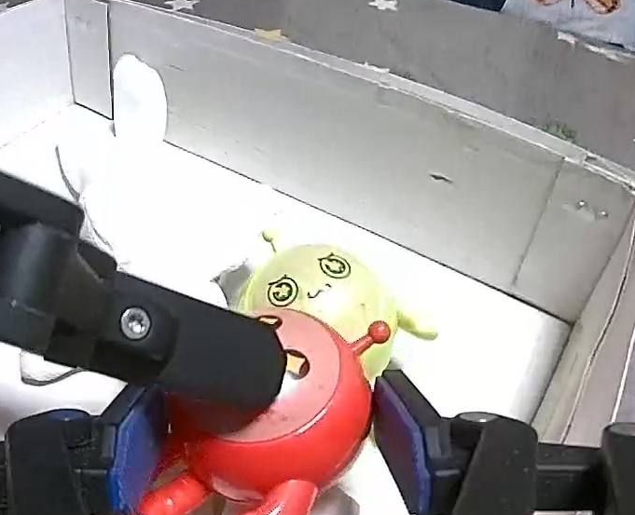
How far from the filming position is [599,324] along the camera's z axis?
0.685 ft

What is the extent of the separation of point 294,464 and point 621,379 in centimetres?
8.2

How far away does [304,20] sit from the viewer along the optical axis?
0.452 m

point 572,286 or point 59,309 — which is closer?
point 59,309

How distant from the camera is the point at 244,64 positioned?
0.896 feet

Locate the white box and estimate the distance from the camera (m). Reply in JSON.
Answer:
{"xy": [364, 123], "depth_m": 0.259}

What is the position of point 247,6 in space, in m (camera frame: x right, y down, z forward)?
(-0.048, -0.177, 0.464)

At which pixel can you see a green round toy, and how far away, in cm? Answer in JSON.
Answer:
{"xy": [326, 295], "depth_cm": 17.7}

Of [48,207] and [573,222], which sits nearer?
[48,207]

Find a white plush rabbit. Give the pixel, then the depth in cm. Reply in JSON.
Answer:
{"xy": [131, 142], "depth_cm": 25.2}

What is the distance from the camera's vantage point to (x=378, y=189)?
271 millimetres

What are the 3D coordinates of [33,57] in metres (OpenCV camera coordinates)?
(-0.136, -0.096, 0.302)

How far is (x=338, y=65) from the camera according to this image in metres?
0.255

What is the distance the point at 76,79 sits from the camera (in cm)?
33.0

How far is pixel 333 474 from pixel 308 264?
0.204ft

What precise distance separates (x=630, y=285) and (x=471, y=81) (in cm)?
24.5

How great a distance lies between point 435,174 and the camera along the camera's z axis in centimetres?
25.4

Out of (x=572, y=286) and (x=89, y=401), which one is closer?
(x=89, y=401)

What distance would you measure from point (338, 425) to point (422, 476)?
3.7cm

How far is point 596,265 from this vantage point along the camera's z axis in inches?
9.21
